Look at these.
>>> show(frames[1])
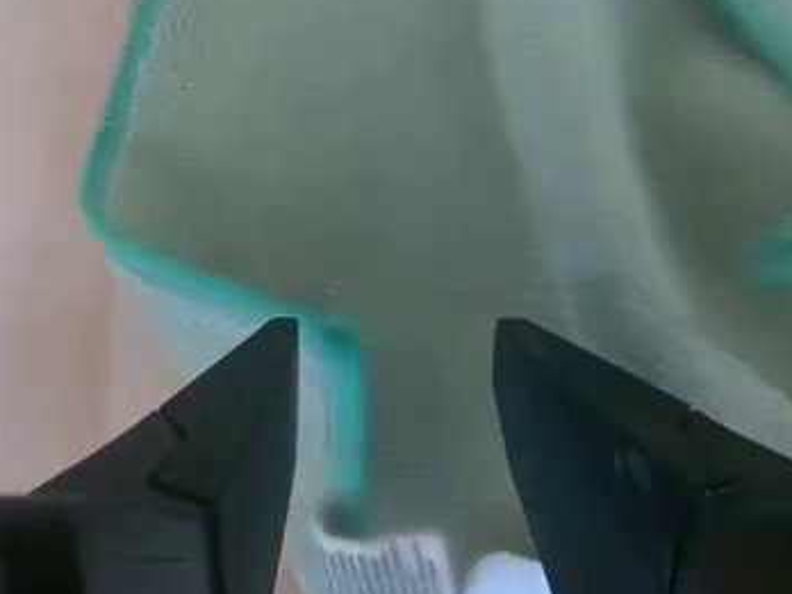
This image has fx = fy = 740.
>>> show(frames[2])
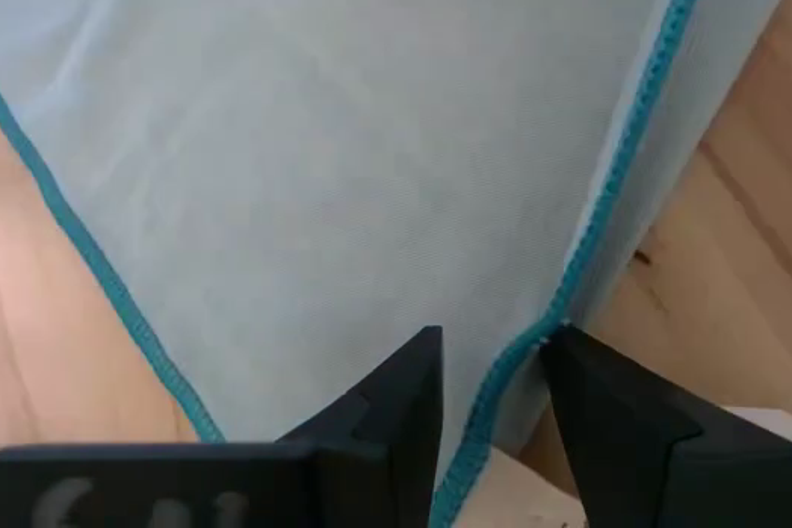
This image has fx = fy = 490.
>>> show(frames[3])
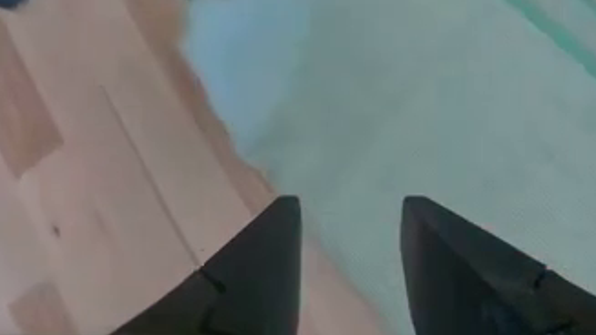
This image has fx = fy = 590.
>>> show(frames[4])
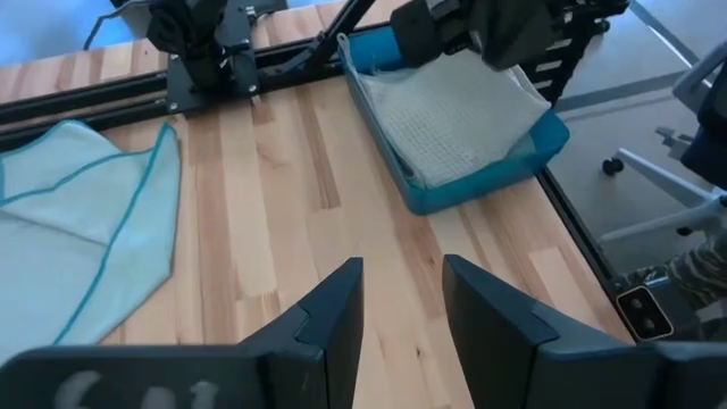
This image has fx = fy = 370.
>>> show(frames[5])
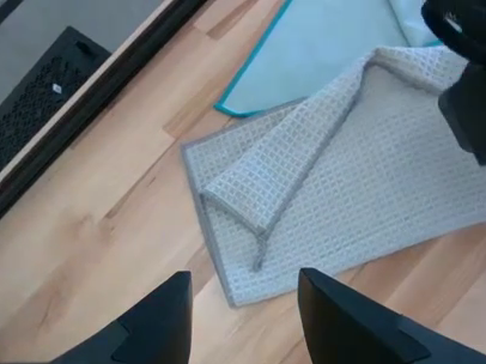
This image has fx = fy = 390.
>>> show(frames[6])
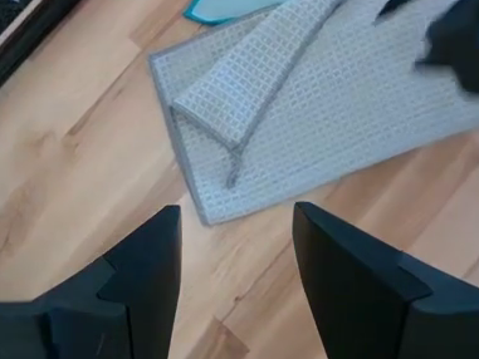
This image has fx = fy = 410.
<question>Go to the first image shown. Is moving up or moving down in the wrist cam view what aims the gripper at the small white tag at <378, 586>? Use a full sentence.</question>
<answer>To line up on the small white tag at <378, 586>, the camera view shows the gripper should go down.</answer>
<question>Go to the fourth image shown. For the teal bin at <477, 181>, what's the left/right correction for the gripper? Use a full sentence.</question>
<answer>The off-center distance of the teal bin at <477, 181> from the gripper centerline is 10.5 cm to the right.</answer>
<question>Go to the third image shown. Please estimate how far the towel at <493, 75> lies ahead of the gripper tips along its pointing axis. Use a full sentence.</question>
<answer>Counting only the direction the gripper points, the towel at <493, 75> is ahead of the jaw tips by 23.3 cm.</answer>
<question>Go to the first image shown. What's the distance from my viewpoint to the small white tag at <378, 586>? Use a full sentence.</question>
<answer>From where the picture was taken, the small white tag at <378, 586> is about 16.7 cm away.</answer>
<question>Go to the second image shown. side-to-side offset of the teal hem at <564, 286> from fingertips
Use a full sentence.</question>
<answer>Lining my fingers up with the teal hem at <564, 286> takes a sideways move of 1.6 cm to the right.</answer>
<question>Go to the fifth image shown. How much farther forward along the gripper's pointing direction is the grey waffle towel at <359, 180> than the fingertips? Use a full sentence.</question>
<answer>Counting only the direction the gripper points, the grey waffle towel at <359, 180> is ahead of the jaw tips by 26.8 cm.</answer>
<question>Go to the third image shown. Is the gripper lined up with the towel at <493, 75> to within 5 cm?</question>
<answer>No</answer>
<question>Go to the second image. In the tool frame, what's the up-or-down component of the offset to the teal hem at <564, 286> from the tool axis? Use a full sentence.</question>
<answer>For the arm to point straight at the teal hem at <564, 286>, its up/down shift in the gripper's own frame is 1.2 cm up.</answer>
